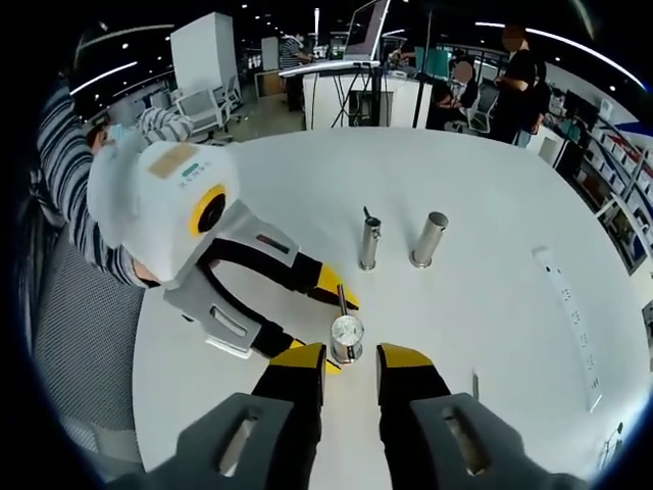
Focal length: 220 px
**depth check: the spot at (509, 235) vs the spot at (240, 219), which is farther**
The spot at (509, 235).

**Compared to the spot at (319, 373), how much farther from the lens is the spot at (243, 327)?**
~1.5 in.

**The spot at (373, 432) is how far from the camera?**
~4.9 in.

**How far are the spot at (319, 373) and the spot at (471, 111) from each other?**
~104.7 in.

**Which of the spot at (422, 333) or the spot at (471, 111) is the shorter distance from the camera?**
The spot at (422, 333).

